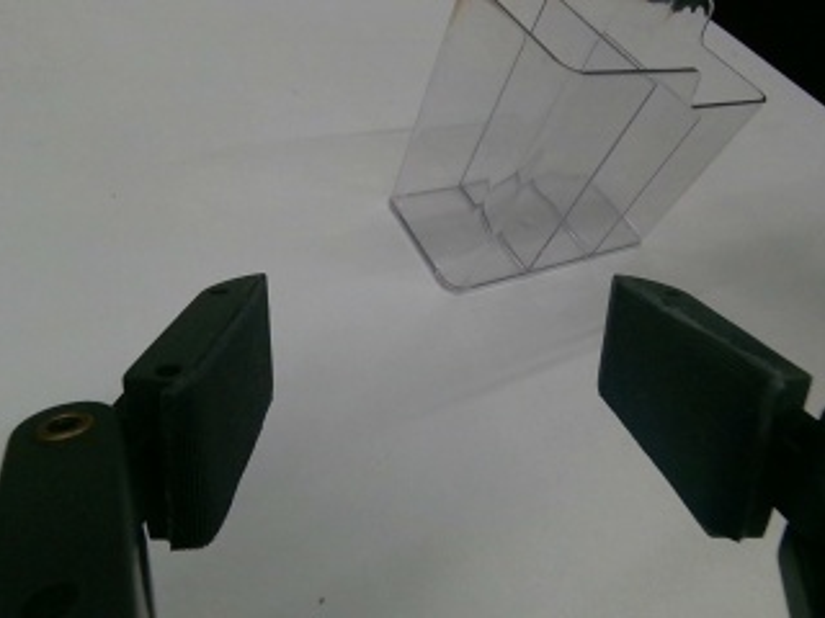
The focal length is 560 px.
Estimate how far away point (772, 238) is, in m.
0.332
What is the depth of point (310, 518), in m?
0.164
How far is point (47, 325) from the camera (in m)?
0.178
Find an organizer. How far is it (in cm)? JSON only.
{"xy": [586, 106], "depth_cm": 16.9}
